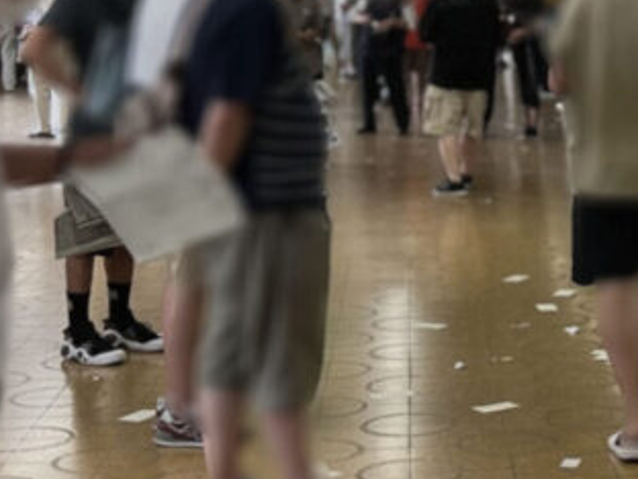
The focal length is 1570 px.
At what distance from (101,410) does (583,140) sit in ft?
7.66

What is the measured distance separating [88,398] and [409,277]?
9.30 feet

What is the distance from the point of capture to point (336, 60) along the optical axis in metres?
22.2

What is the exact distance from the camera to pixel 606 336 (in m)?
5.01

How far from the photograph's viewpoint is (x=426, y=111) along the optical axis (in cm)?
1212

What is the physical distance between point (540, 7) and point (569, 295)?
408 centimetres

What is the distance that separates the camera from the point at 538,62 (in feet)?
50.4

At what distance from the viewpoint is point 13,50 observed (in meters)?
14.1

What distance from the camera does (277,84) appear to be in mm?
2538

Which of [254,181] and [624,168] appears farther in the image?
[624,168]

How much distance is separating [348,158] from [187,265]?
443 inches

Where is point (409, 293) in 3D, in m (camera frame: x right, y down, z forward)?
(0.47, 0.28, 8.08)

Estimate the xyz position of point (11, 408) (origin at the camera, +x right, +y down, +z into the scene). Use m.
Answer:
(-1.15, 0.63, 5.95)

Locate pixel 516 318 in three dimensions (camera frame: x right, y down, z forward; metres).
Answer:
(0.94, 0.37, 7.46)

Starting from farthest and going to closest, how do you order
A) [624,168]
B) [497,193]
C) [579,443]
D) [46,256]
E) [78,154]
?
[497,193] > [46,256] > [579,443] > [624,168] > [78,154]

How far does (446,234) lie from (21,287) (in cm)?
290

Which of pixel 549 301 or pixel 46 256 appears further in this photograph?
pixel 46 256

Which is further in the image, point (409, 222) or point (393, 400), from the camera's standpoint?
point (409, 222)

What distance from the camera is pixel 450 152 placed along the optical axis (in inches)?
470

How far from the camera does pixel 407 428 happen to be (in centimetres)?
562

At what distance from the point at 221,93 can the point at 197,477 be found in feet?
9.15

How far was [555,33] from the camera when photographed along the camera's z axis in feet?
13.0

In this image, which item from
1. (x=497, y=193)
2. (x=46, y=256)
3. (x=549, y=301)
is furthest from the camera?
(x=497, y=193)
